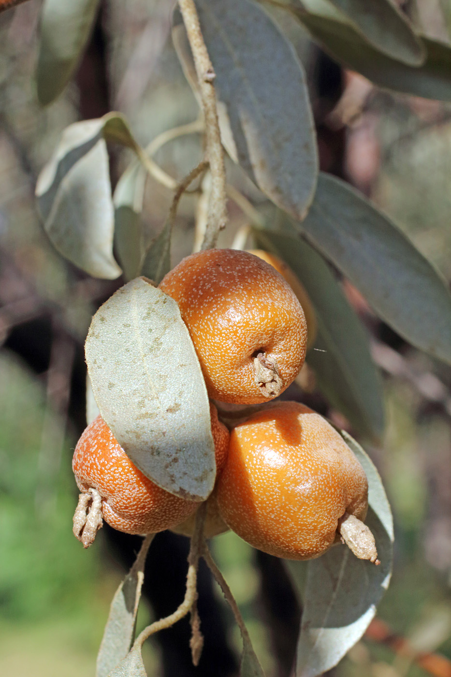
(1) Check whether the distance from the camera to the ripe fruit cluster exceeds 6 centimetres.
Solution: Yes.
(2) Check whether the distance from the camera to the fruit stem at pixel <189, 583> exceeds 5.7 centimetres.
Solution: Yes.
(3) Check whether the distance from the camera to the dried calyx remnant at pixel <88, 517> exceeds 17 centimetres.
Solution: No.
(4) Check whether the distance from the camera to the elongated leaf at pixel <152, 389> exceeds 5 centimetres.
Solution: Yes.
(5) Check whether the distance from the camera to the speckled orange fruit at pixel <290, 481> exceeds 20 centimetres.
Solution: No.
